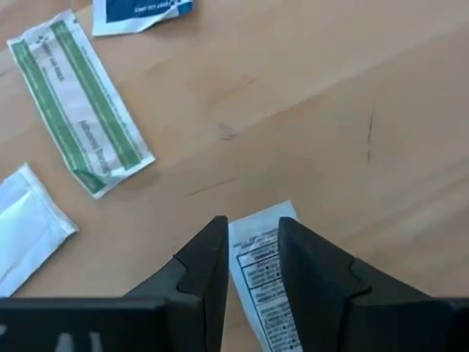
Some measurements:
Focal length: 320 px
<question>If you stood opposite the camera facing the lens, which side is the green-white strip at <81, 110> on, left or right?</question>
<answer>Right.</answer>
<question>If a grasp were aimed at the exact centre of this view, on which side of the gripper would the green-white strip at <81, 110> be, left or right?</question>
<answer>Left.</answer>
